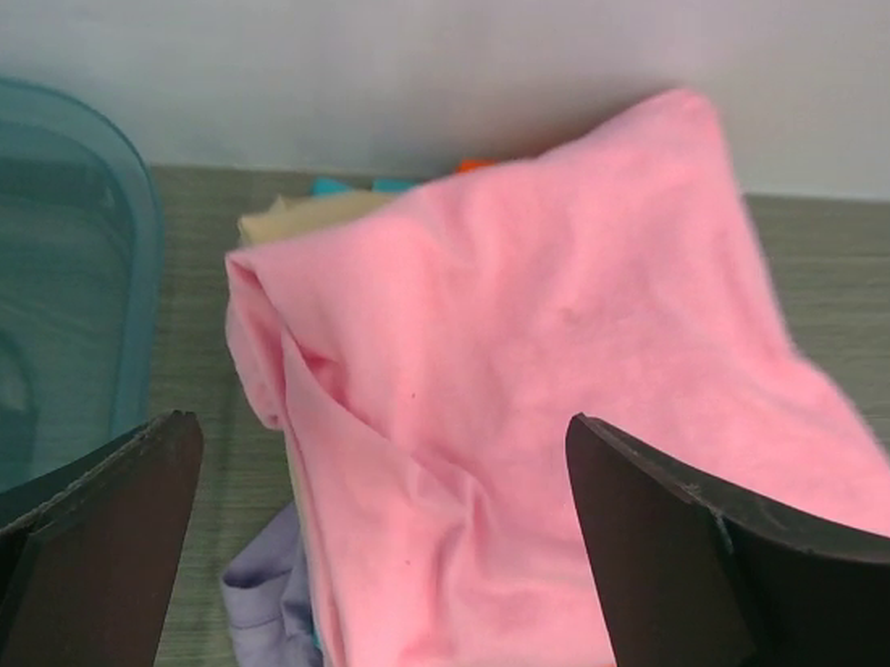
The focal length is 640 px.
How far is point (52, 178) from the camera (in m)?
0.329
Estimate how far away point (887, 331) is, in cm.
37.0
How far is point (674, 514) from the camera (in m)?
0.094
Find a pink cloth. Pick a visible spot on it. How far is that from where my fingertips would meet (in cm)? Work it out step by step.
Where the fingertips would meet: pixel (384, 428), depth ≈ 14.9 cm
Pink cloth: pixel (424, 343), depth ≈ 23.9 cm
Ahead = object depth - fingertip depth = 23.9 - 14.9 = 9.0 cm
Right of the fingertips ≈ 1.3 cm
Down from the fingertips ≈ -2.1 cm
Total distance = √(ahead² + right² + down²) = √(9.0² + 1.3² + (-2.1)²) = 9.3 cm
